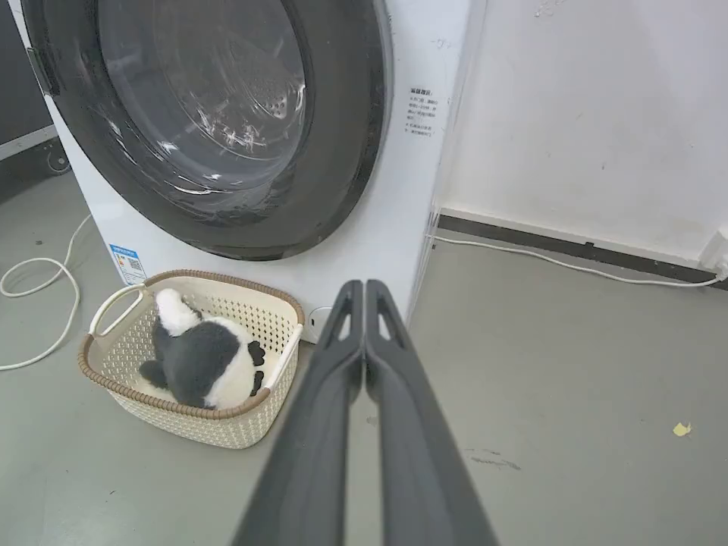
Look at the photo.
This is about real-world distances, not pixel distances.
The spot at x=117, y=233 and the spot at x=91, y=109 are 0.26 m apart.
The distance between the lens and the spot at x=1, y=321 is 0.73 m.
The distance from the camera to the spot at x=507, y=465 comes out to 0.58 m.
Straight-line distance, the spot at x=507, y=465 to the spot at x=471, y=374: 0.17 m.
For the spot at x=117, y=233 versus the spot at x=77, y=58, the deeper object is the spot at x=117, y=233.
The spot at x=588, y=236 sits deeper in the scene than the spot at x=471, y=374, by 0.24 m.
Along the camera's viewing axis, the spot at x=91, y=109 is 0.49 m out.
